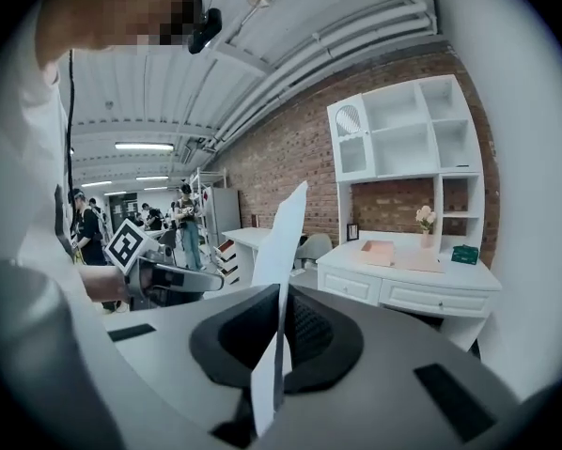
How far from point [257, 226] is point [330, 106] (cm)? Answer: around 204.9 cm
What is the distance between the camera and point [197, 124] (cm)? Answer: around 241.9 cm
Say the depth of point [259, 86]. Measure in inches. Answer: around 49.7 in
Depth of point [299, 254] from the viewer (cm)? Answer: around 154.7 cm
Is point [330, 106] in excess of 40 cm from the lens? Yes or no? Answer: yes
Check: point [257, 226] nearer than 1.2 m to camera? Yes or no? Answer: no
